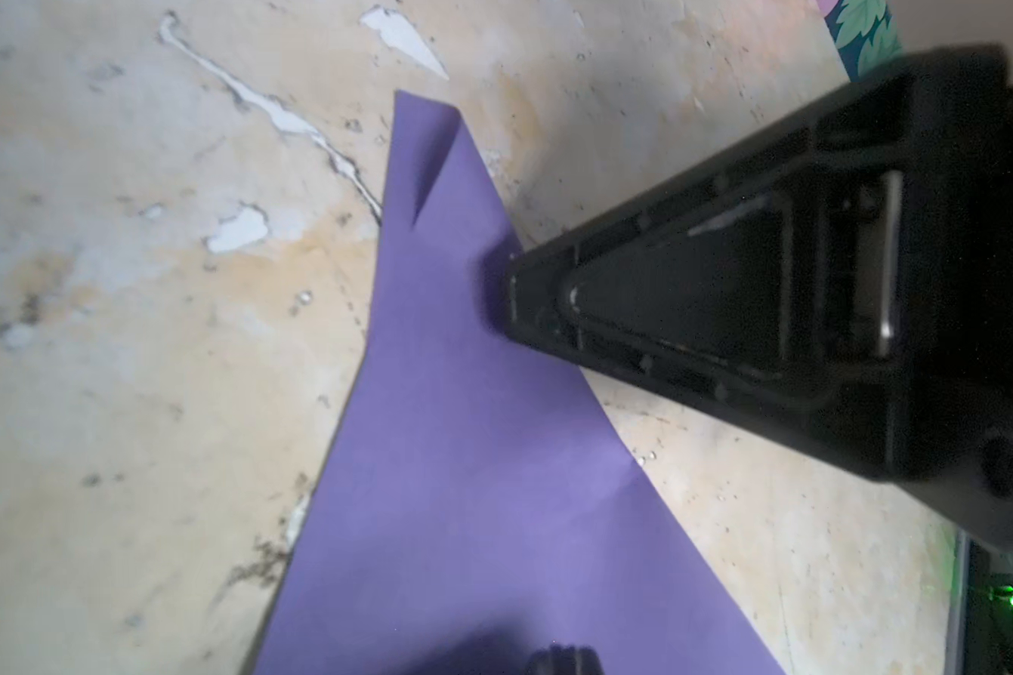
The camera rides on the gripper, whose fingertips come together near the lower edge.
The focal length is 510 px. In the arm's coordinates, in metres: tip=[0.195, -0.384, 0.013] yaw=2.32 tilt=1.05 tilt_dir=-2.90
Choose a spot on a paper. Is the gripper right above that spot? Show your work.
Paper: at (467, 464)
Going straight down, the gripper lands at: (556, 670)
Offset right in the image ≈ -0.024 m
Offset up in the image ≈ 0.033 m
Image right, in the arm's axes = (cos(yaw), sin(yaw)) = (cos(2.32), sin(2.32)) = (-0.681, 0.732)
Image up, in the arm's axes = (-sin(yaw), cos(yaw)) = (-0.732, -0.681)
Move = offset right × image right + offset up × image up = -0.024 × (-0.681, 0.732) + 0.033 × (-0.732, -0.681) = (-0.008, -0.040) m
Goal = tip + move = (0.195, -0.384) + (-0.008, -0.040) = (0.187, -0.424) m
Length of the move = √((-0.008)² + (-0.040)²) = 0.041 m
Lined up (within 0.02 m)? 0.041 ≥ 0.02, so no
